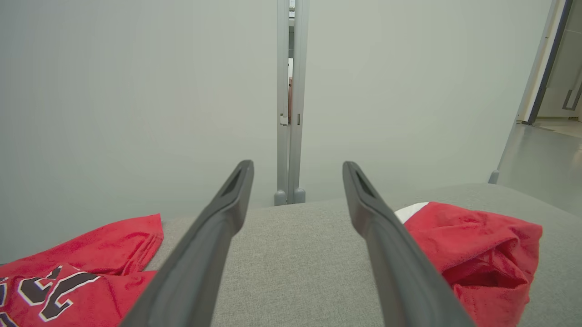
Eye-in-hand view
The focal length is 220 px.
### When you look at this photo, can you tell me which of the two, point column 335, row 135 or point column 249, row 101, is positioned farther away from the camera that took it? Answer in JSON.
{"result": "point column 335, row 135"}

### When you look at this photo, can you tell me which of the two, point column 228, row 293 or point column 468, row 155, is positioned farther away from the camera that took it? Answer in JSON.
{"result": "point column 468, row 155"}

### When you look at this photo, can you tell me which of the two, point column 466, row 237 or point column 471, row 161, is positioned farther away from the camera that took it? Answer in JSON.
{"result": "point column 471, row 161"}

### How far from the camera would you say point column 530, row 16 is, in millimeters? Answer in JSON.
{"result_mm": 739}

